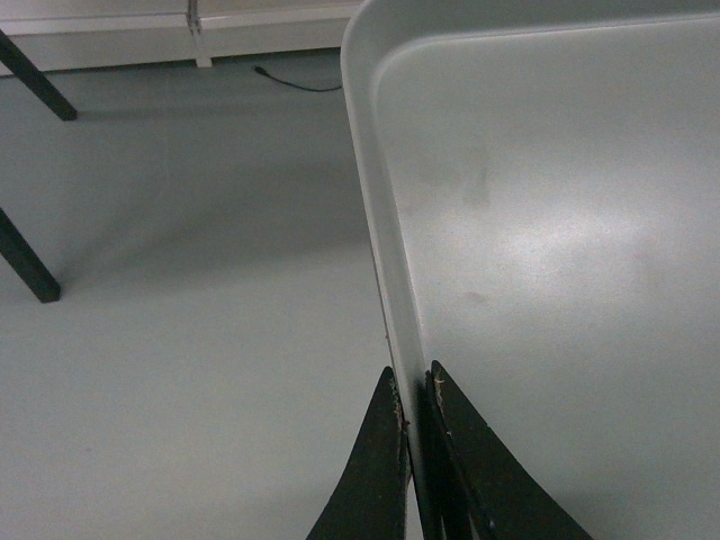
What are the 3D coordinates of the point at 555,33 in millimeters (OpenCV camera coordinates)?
(59, -77, 142)

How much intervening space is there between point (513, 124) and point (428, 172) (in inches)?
1.15

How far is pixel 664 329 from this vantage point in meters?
0.110

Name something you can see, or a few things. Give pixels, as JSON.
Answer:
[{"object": "grey floor", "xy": [191, 338]}]

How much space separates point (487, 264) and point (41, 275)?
109.0 cm

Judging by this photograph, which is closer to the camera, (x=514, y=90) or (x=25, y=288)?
(x=514, y=90)

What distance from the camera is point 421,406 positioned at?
0.286 ft

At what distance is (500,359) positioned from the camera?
107 mm

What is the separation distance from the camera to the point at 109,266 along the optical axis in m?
1.027

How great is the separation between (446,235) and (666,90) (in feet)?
0.273

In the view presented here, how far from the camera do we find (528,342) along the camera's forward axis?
0.360 ft

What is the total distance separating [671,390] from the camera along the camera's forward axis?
10.5 cm

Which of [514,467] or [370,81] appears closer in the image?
[514,467]

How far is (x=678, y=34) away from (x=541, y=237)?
88mm

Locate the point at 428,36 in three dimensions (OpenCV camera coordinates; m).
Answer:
(0.019, -0.074, 0.140)

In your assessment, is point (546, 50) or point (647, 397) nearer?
point (647, 397)

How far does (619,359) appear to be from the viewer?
108mm

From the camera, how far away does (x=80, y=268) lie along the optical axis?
1021mm
